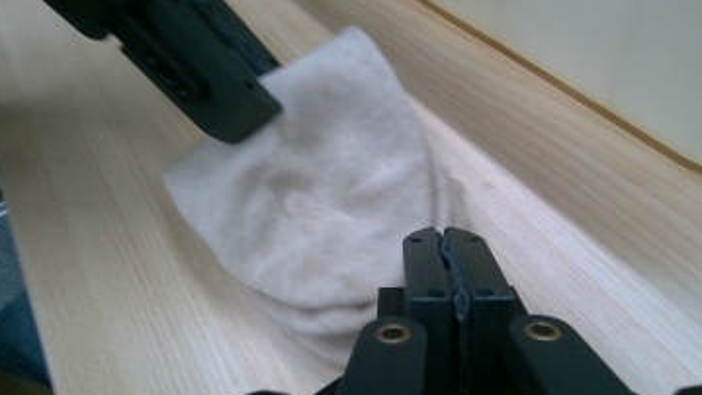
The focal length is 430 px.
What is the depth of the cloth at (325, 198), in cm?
13.0
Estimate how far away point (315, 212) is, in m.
0.136
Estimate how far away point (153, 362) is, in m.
0.140
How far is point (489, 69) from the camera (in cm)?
18.4
